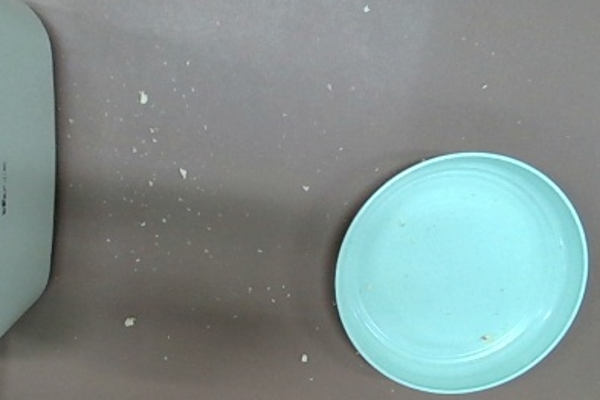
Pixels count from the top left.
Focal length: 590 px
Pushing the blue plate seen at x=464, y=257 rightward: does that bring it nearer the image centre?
no
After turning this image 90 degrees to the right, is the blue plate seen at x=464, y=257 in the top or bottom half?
bottom
